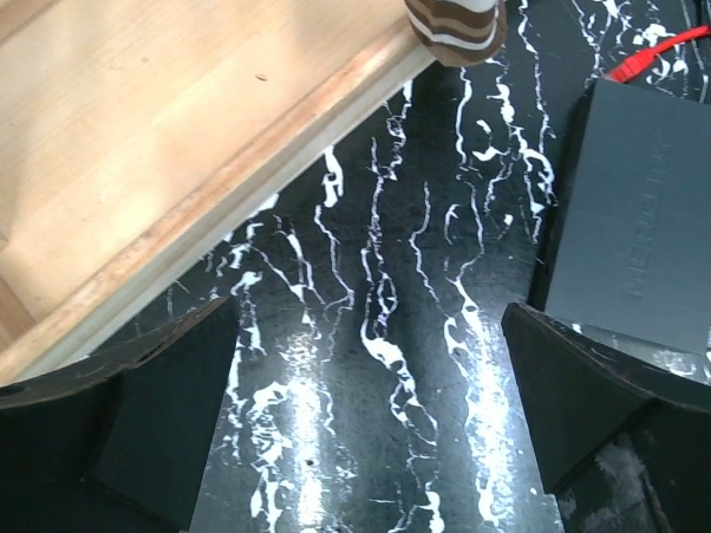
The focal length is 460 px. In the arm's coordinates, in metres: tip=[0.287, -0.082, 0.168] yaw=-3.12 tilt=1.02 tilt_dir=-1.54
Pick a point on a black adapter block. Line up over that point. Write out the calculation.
Black adapter block: at (633, 246)
Going straight down, the gripper lands at: (379, 320)
Gap right in the picture ≈ 0.156 m
Gap up in the picture ≈ 0.046 m
Picture right, in the arm's axes = (cos(yaw), sin(yaw)) = (cos(-3.12), sin(-3.12)) = (-1.000, -0.022)
Picture up, in the arm's axes = (-sin(yaw), cos(yaw)) = (0.022, -1.000)
Move = gap right × picture right + gap up × picture up = 0.156 × (-1.000, -0.022) + 0.046 × (0.022, -1.000) = (-0.155, -0.049) m
Goal = tip + move = (0.287, -0.082) + (-0.155, -0.049) = (0.132, -0.131) m
Distance to move = √((-0.155)² + (-0.049)²) = 0.163 m
Lined up before the move (within 0.02 m)? 0.163 ≥ 0.02, so no
